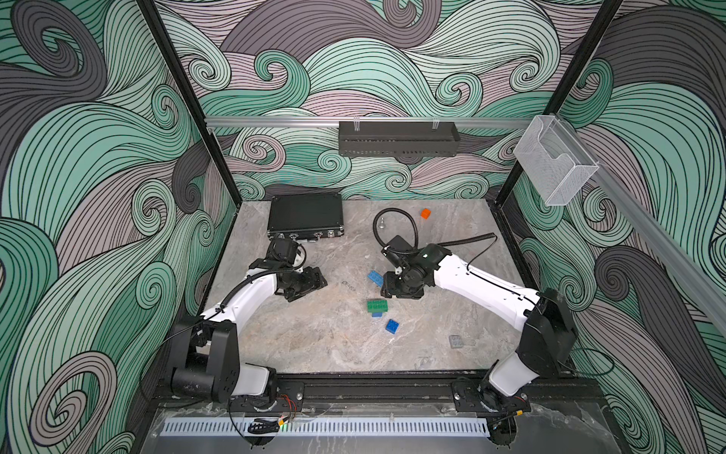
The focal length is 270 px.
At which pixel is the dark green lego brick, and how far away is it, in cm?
(373, 306), 86.6 cm
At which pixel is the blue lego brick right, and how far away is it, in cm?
(391, 326), 86.1 cm
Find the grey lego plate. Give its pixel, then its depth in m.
(456, 341), 0.831 m
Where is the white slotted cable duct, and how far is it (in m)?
(173, 426), 0.709 m
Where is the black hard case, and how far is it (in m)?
(321, 212), 1.091 m
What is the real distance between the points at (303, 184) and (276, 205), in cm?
16.6
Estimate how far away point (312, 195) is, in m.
1.22
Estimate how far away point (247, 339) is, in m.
0.85
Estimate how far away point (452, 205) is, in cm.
122.5
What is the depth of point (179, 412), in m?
0.73
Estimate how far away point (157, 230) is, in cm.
78.1
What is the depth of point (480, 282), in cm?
50.9
